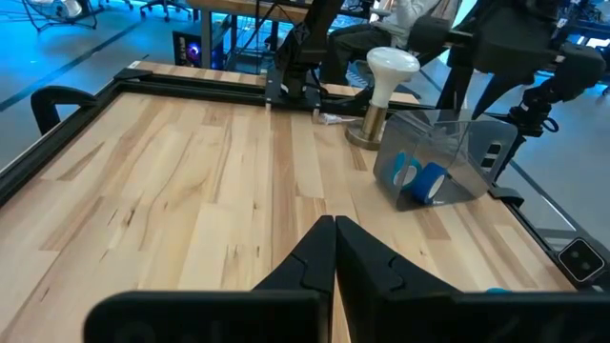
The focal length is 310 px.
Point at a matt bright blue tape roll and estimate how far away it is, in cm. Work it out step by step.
Location: (426, 185)
Endpoints: (417, 201), (438, 164)
Apparent size = √((438 − 417)² + (201 − 164)²) = 43 px
Real size ≈ 6.4 cm
Distance = focal length × real size ÷ apparent size = 310 × 6.4 ÷ 43 = 46.1 cm
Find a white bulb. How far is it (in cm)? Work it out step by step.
Location: (393, 63)
Endpoints: (367, 58), (397, 84)
Apparent size = √((397 − 367)² + (84 − 58)²) = 40 px
Real size ≈ 7.0 cm
Distance = focal length × real size ÷ apparent size = 310 × 7.0 ÷ 40 = 54.2 cm
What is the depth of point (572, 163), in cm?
269.5
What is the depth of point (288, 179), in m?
0.495
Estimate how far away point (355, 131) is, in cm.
63.3
